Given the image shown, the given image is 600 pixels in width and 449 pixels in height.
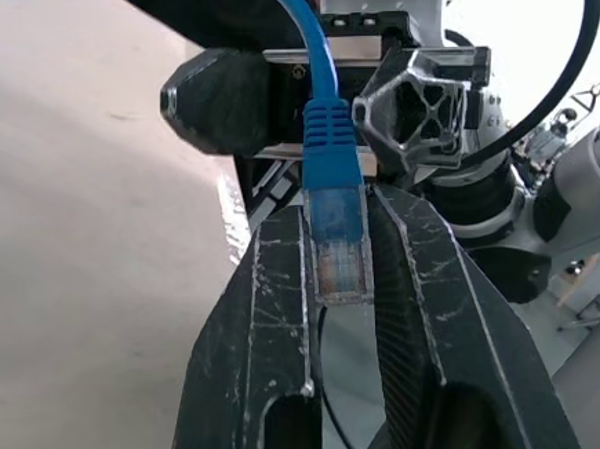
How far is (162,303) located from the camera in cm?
26.7

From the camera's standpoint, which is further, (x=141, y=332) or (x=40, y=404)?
(x=141, y=332)

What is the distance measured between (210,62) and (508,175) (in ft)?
0.723

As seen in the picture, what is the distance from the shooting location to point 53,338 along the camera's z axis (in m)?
0.212

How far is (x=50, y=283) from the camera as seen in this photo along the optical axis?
0.758ft

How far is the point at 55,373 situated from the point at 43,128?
16.9cm

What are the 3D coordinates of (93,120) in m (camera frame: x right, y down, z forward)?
(-0.139, -0.070, 0.358)

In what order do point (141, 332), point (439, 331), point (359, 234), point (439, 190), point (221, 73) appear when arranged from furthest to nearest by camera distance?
point (439, 190) > point (141, 332) > point (221, 73) > point (359, 234) > point (439, 331)

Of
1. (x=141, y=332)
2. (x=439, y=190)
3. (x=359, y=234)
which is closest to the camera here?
(x=359, y=234)

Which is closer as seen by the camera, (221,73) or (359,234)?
(359,234)

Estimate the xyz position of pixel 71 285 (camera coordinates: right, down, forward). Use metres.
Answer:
(-0.100, 0.027, 0.238)

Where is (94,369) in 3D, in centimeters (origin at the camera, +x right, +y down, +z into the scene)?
(-8.0, 5.7, 21.3)

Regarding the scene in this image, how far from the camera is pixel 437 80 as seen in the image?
0.154 metres

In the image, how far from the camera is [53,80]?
0.360 meters

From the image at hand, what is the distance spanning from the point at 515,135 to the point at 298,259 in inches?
7.09

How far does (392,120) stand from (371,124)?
1.8 cm

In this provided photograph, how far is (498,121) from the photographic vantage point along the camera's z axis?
0.267m

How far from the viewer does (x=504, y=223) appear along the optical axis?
340mm

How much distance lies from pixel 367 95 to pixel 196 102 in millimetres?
52

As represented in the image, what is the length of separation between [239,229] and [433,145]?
236mm

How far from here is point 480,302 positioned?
0.068 m

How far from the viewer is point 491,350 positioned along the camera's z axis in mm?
63

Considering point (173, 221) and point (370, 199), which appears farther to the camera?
point (173, 221)
